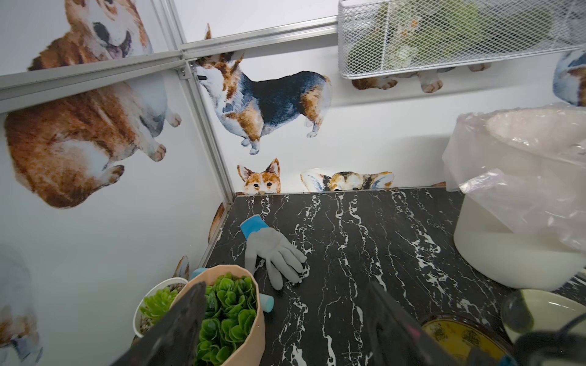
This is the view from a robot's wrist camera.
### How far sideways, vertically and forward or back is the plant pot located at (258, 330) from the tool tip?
3.8cm left / 20.9cm down / 9.9cm forward

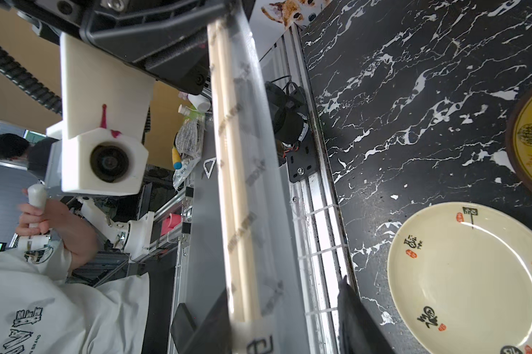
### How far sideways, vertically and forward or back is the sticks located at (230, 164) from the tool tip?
2.4cm left / 5.0cm up / 1.0cm forward

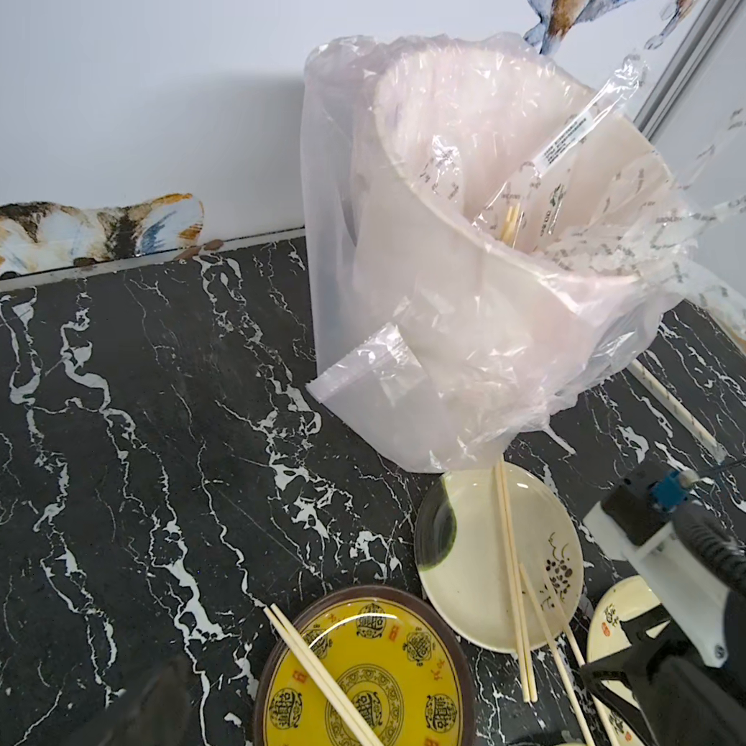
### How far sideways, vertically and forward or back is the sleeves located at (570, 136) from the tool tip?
9.8cm right / 9.8cm up / 30.3cm forward

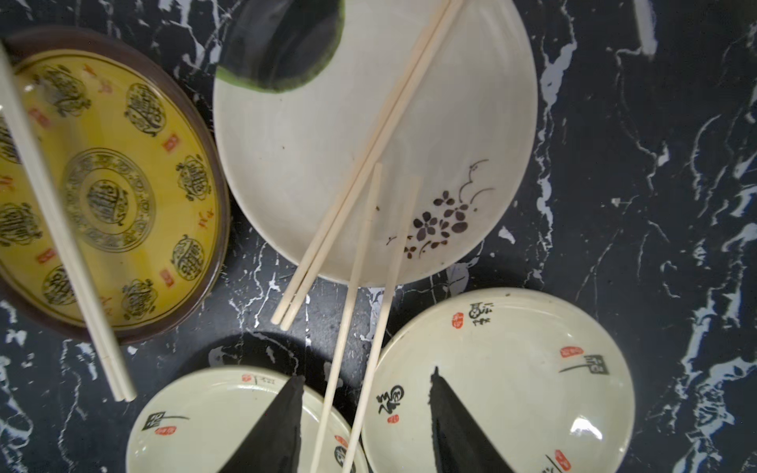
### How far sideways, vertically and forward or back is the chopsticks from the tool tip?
0.6cm left / 5.9cm up / 8.1cm forward

